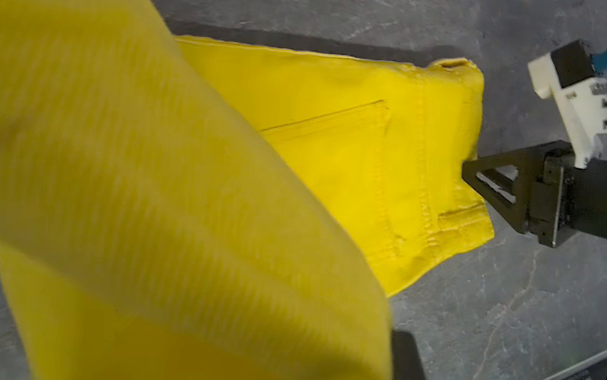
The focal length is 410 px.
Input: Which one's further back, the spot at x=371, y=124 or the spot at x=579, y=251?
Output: the spot at x=579, y=251
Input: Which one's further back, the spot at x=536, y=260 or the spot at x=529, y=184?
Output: the spot at x=536, y=260
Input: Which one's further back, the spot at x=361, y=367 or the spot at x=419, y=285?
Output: the spot at x=419, y=285
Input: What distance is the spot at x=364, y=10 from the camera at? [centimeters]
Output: 34.1 centimeters
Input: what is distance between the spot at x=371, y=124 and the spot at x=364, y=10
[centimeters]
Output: 9.7 centimeters
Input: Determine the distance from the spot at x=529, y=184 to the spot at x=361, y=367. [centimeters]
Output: 28.1 centimeters
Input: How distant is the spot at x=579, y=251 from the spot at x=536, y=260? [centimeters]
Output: 7.2 centimeters
